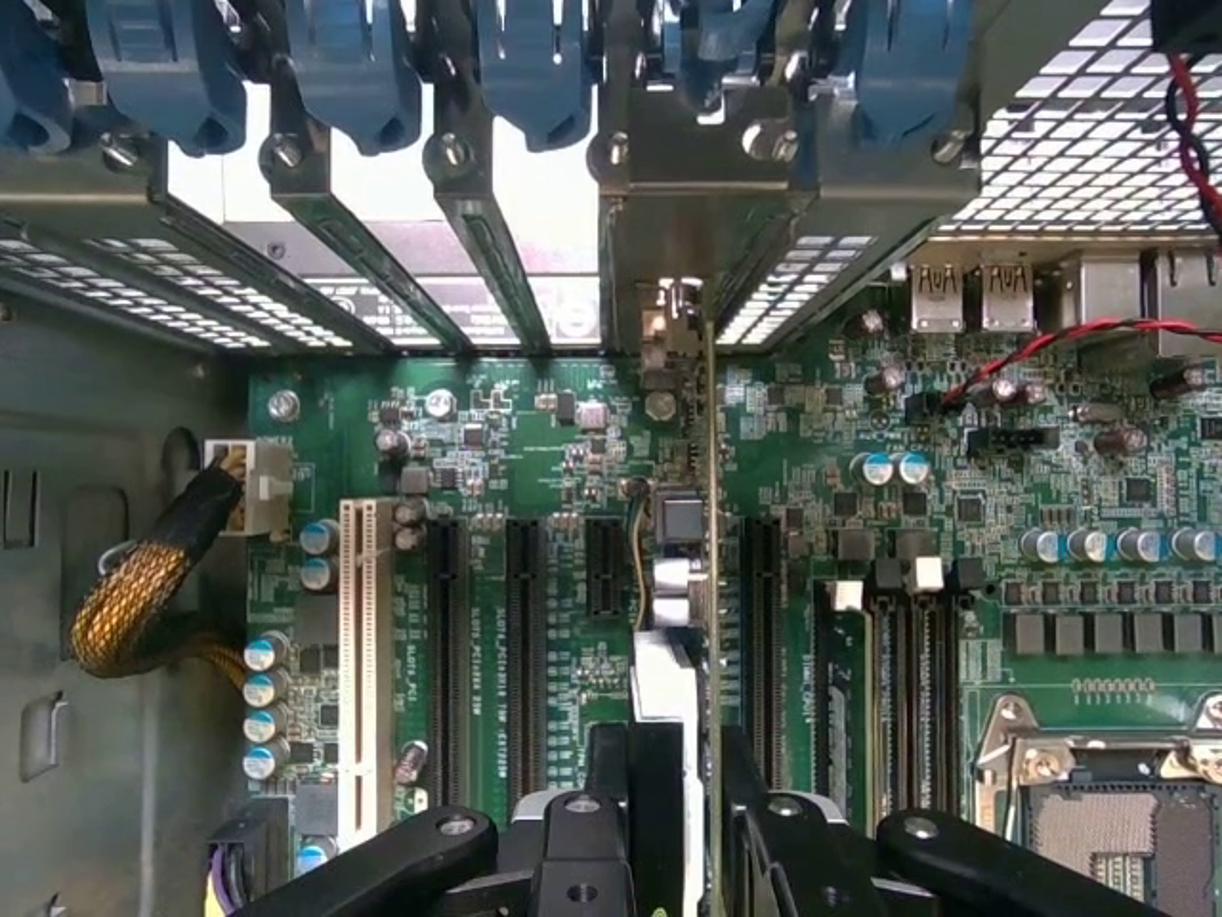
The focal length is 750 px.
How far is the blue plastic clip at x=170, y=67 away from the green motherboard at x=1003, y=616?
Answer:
It's about 21.1 centimetres.
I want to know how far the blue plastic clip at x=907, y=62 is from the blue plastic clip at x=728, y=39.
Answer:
Roughly 2.0 centimetres in a straight line.
